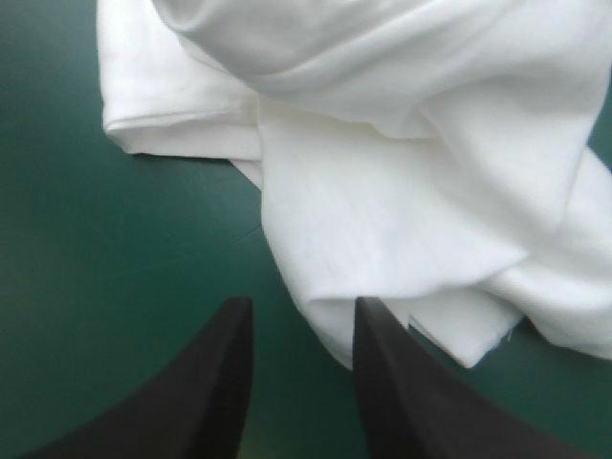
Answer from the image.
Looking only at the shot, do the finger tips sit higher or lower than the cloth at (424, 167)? Lower.
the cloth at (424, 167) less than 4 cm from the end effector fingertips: No.
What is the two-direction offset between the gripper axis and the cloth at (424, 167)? Right: 4.0 cm, up: 2.7 cm.
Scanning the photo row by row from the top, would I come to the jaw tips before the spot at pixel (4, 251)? No.
